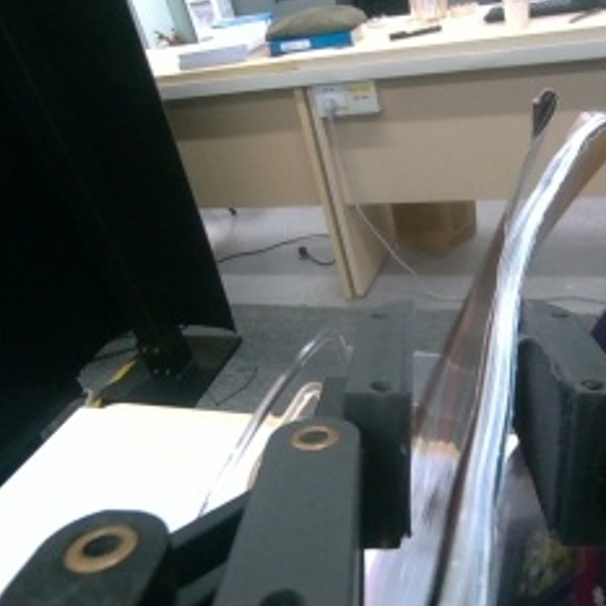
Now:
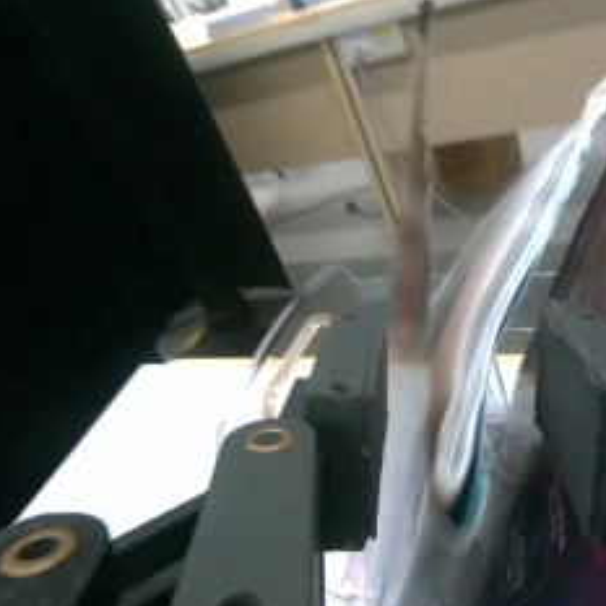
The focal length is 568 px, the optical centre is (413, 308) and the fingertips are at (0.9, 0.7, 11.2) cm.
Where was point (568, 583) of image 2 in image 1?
out of view
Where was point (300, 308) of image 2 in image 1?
[296, 374]
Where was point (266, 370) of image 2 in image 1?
[263, 430]
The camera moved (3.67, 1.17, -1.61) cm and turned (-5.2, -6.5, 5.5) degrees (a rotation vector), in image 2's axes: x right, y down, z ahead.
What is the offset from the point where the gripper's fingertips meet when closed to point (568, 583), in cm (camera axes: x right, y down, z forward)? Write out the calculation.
Same point in image 1: out of view, so can't triangulate
Depth by eye ≈ 14.8 cm
Right of the camera = (x - centre x) * depth / focal length = (568 - 413) * 14.8 / 568 = 4.0 cm
Down from the camera = (y - centre y) * depth / focal length = (583 - 308) * 14.8 / 568 = 7.2 cm
From the fingertips = (right, down, depth) - fingertips = (4.0, 7.2, 14.8) - (0.9, 0.7, 11.2) = (3.1, 6.5, 3.6) cm
Is that point where the fingertips would close? no
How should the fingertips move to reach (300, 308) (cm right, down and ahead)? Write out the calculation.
Same point in image 1: (296, 374)
Lens distortion: small
Corrected for the turn = (296, 374) rotated by (5.2, 6.5, -5.5) degrees = (367, 329)
Parallax in x = 367 - 300 = 67 px
Pixels from centre = 367 - 413 = -46 px
Depth = (focal length * move right - pixels from centre * move ahead) / parallax = (568 * 3.67 - (-46) * (-1.61)) / 67 = (2084.56 - 74.06) / 67 = 2010.5 / 67 = 30.0 cm
Right of the camera = (x - centre x) * depth / focal length = (300 - 413) * 30.0 / 568 = -6.0 cm
Down from the camera = (y - centre y) * depth / focal length = (308 - 308) * 30.0 / 568 = 0.0 cm
From the fingertips = (right, down, depth) - fingertips = (-6.0, 0.0, 30.0) - (0.9, 0.7, 11.2) = (-6.9, -0.7, 18.8) cm
Is that point where the fingertips would close? no
